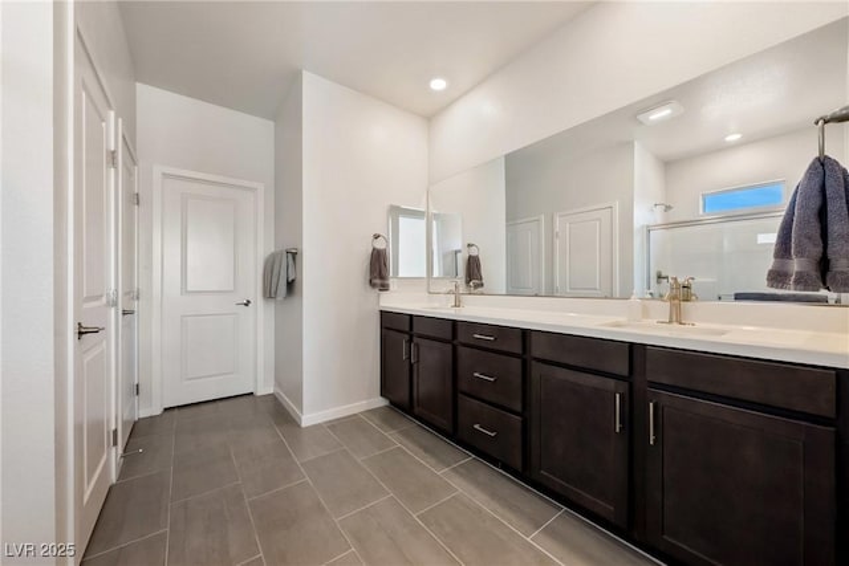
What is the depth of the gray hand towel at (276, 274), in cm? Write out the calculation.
Endpoints: (275, 250), (274, 299)
Real size ~ 40.5 cm
Apparent size = sqrt((275 - 274)**2 + (299 - 250)**2) = 49 px
Focal length ~ 330 px
Distance from the camera = focal length * real size / apparent size = 330 * 40.5 / 49 = 272.8 cm
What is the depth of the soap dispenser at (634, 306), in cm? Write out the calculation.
Endpoints: (635, 292), (634, 321)
Real size ~ 14.6 cm
Apparent size = sqrt((635 - 634)**2 + (321 - 292)**2) = 29 px
Distance from the camera = focal length * real size / apparent size = 330 * 14.6 / 29 = 166.1 cm
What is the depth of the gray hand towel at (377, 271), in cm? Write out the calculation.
Endpoints: (379, 248), (379, 290)
Real size ~ 35.1 cm
Apparent size = 290 - 248 = 42 px
Distance from the camera = focal length * real size / apparent size = 330 * 35.1 / 42 = 275.8 cm
